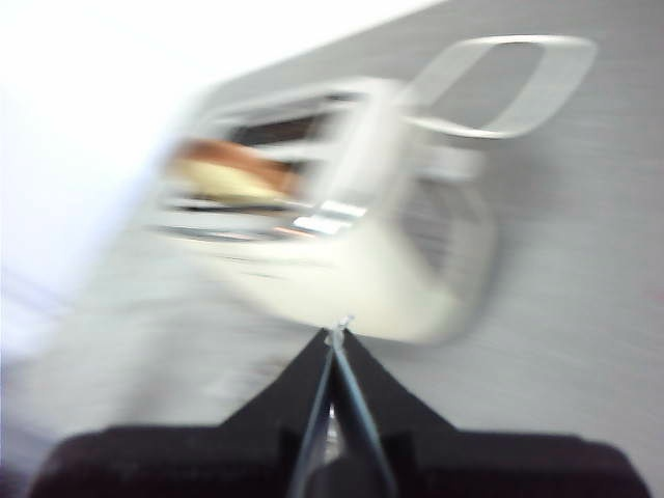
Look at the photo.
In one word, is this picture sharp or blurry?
Blurry

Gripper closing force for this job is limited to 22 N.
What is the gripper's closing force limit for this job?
The closing force limit is 22 N.

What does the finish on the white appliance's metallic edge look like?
Shiny, with bright reflections

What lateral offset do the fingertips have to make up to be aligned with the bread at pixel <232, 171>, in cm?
7.8 cm to the left

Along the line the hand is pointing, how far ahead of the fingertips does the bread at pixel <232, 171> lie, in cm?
~22.6 cm

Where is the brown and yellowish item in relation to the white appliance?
In a slot on its top

